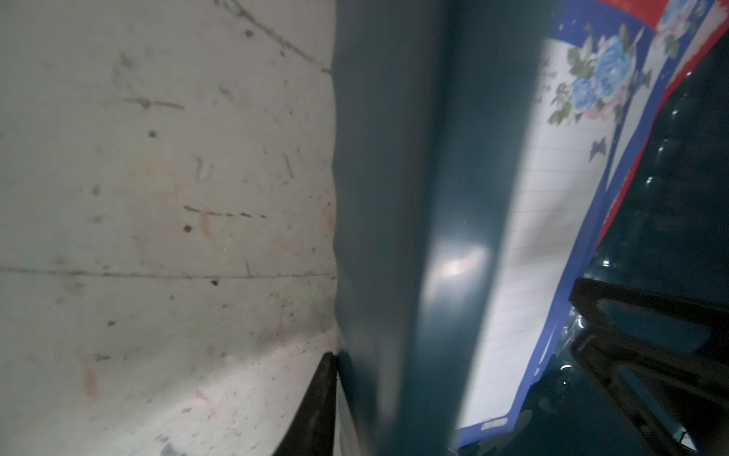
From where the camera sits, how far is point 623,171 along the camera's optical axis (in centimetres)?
12.5

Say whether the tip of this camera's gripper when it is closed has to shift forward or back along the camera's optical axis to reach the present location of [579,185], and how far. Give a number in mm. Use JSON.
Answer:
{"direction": "forward", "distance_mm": 24}

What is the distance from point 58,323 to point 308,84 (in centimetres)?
8.6

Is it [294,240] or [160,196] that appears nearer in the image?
[160,196]

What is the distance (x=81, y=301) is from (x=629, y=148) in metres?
0.21

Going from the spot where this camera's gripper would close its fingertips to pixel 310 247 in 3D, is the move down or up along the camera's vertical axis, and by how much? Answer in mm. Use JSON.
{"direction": "up", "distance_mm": 42}

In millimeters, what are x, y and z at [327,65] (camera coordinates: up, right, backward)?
(42, -9, -74)

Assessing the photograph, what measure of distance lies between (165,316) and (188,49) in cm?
6.8

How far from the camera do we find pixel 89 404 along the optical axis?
7.3 centimetres

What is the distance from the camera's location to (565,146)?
0.354 ft

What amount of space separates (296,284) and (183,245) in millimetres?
37

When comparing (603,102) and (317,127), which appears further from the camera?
(603,102)

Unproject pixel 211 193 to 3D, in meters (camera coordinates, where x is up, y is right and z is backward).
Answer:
(0.007, -0.041, -0.070)

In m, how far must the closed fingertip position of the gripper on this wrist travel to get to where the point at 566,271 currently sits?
0.12

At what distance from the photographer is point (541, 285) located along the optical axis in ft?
0.46

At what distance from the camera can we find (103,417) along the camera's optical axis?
76mm

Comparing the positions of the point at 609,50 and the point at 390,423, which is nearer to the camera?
the point at 390,423

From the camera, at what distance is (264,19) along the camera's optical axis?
0.06m

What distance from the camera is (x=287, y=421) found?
0.11 metres

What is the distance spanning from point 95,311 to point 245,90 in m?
0.07

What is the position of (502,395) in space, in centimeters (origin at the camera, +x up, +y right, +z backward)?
(-10.6, 9.3, -16.7)

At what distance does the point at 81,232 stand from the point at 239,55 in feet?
0.18

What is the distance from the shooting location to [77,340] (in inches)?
2.62

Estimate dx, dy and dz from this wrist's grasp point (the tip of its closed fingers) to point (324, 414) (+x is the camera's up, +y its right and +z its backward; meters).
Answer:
(0.002, -0.010, 0.027)

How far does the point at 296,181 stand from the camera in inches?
3.17
